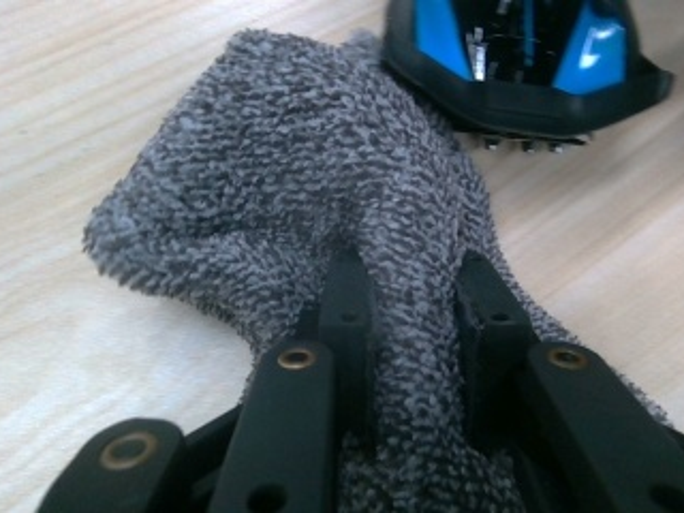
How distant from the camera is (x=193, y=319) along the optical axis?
11.9 cm

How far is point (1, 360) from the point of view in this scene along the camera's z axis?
11.4cm

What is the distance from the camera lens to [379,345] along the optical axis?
7.3 centimetres

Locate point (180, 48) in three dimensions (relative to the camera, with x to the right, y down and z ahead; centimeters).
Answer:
(-4.8, -6.2, 14.0)

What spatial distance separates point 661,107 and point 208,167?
0.143m

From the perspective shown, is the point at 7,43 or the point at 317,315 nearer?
the point at 317,315

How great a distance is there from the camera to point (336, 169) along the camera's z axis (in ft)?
0.268

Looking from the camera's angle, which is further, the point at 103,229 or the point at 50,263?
the point at 50,263

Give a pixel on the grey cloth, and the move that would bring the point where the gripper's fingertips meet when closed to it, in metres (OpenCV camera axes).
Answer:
(272,161), offset (-0.027, -0.024, -0.030)

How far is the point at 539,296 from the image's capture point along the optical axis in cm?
12.4

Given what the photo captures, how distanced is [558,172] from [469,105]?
0.049 m

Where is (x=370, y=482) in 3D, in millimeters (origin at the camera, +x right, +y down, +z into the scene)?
(4, 33, 68)

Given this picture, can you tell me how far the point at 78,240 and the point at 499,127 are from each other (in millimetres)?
109

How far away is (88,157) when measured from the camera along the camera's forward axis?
0.425 feet

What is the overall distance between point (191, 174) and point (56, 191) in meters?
0.068

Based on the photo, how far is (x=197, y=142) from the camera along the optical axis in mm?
81

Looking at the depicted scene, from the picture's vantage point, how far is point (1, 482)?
4.21 inches

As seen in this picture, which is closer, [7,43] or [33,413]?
[33,413]
